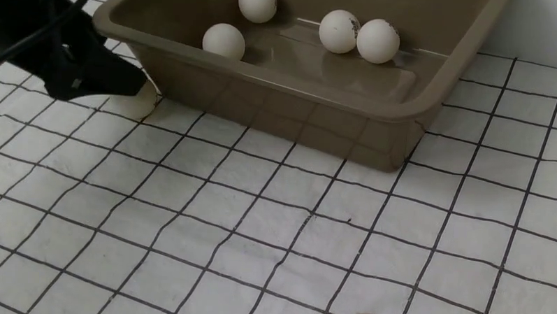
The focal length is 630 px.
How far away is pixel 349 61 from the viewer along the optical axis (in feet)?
2.058

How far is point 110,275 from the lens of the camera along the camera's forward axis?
1.545 feet

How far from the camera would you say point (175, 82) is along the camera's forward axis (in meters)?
0.572

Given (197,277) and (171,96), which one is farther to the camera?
(171,96)

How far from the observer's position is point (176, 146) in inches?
22.41

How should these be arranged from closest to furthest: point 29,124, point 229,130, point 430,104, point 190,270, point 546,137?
1. point 430,104
2. point 190,270
3. point 546,137
4. point 229,130
5. point 29,124

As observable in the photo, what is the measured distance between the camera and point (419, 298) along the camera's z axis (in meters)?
0.421

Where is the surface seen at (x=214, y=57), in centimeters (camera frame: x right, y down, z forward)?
(-4.9, -7.6, 50.1)

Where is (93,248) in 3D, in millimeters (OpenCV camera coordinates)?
(-141, 71, 493)

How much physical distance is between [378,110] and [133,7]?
268 millimetres

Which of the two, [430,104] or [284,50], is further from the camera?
[284,50]

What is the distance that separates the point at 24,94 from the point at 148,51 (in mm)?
197

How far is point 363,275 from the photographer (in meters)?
0.442

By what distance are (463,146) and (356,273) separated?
0.160 meters

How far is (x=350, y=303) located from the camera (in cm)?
42.6

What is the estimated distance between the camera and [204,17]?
2.166ft

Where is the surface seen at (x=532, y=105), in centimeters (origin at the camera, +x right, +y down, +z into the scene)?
(22.5, -4.6, 55.4)

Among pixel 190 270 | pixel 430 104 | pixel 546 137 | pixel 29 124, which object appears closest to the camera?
pixel 430 104

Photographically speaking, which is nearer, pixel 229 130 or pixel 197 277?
pixel 197 277

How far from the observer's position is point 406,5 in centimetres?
61.2

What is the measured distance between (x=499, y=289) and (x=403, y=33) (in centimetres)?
30.0

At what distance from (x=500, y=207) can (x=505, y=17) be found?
0.678 ft

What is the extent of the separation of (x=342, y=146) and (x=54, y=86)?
0.730 ft
